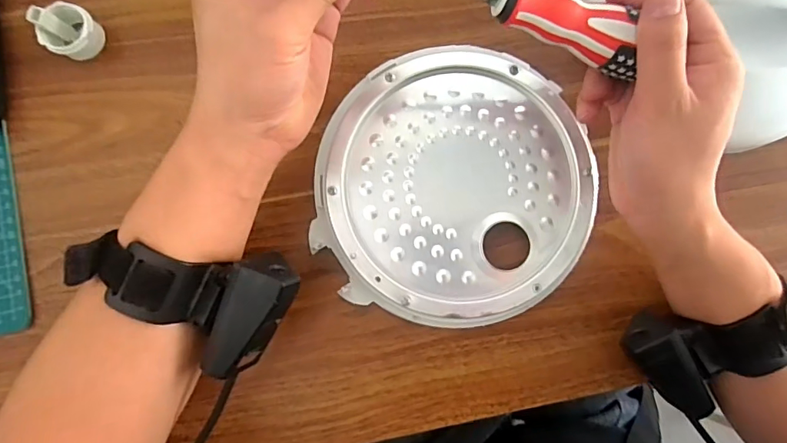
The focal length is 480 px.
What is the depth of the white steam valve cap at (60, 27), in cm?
33.5
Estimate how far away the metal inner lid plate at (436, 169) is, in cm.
34.0
